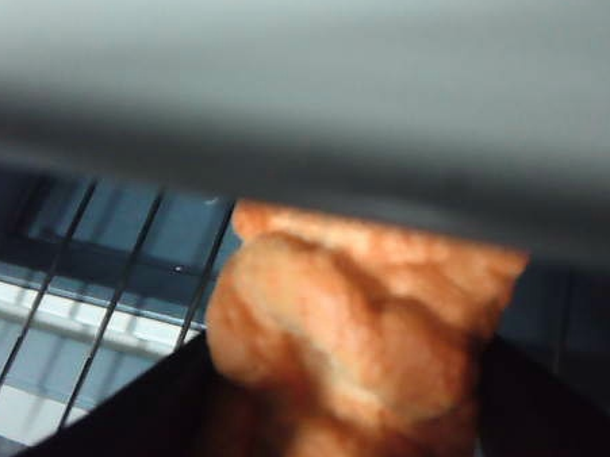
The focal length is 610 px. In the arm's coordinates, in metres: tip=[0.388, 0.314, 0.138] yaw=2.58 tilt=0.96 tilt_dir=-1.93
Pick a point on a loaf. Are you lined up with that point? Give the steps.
Loaf: at (352, 349)
Going straight down, the gripper lands at: (346, 344)
Offset right in the picture ≈ 0.010 m
Offset up in the picture ≈ -0.012 m
Picture right, in the arm's axes = (cos(yaw), sin(yaw)) = (cos(2.58), sin(2.58)) = (-0.846, 0.533)
Picture up, in the arm's axes = (-sin(yaw), cos(yaw)) = (-0.533, -0.846)
Move = offset right × picture right + offset up × picture up = 0.010 × (-0.846, 0.533) + (-0.012) × (-0.533, -0.846) = (-0.002, 0.015) m
Goal = tip + move = (0.388, 0.314) + (-0.002, 0.015) = (0.386, 0.329) m
Distance to move = √((-0.002)² + 0.015²) = 0.015 m
Lined up (within 0.02 m)? 0.015 < 0.02, so yes
